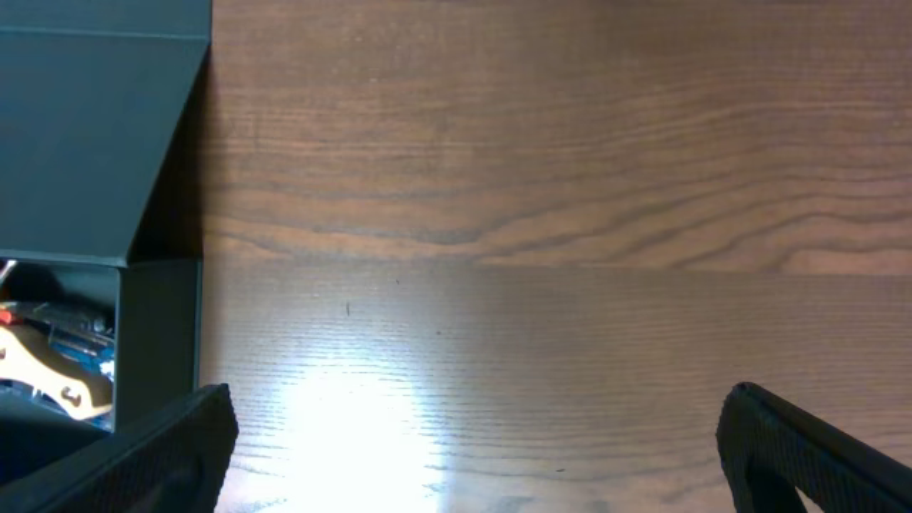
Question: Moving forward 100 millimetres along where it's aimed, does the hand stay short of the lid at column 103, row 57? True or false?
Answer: true

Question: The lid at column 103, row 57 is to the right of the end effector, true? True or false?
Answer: false

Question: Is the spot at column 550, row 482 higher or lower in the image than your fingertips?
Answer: lower

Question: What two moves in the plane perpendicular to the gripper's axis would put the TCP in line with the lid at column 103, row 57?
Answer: left by 264 millimetres, up by 63 millimetres

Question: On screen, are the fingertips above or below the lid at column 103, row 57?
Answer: below

